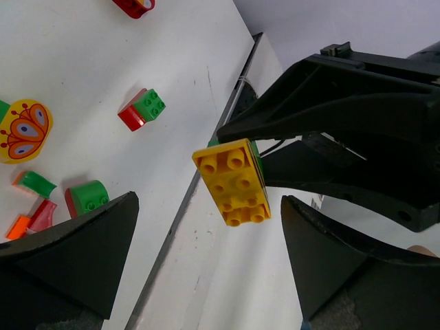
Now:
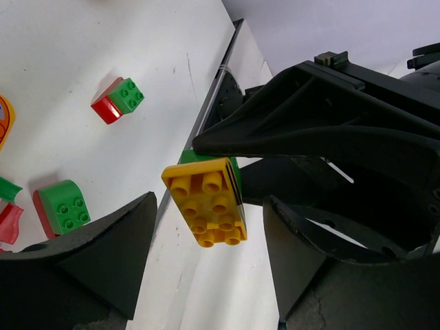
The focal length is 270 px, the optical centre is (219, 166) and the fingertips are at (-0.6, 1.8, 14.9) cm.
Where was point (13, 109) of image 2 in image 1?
[51, 116]
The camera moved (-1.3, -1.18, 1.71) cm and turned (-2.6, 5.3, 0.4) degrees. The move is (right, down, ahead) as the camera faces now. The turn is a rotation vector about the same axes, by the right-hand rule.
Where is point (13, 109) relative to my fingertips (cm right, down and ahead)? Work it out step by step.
Match in image 1: (51, 116)
Lens distortion: small
With the camera's turn undone = (51, 116) rotated by (2.6, -5.3, -0.4) degrees = (12, 101)
Parallax in y = 101 - 109 = -8 px, too small to triangulate
Depth by eye ≈ 23.7 cm
Right of the camera ≈ -18.3 cm
Down from the camera ≈ -5.1 cm
Offset = (right, down, depth) - fingertips = (-18.3, -5.1, 23.7) - (-0.6, 1.8, 14.9) = (-17.7, -6.9, 8.8) cm
Would closing now pinch that exact spot? no
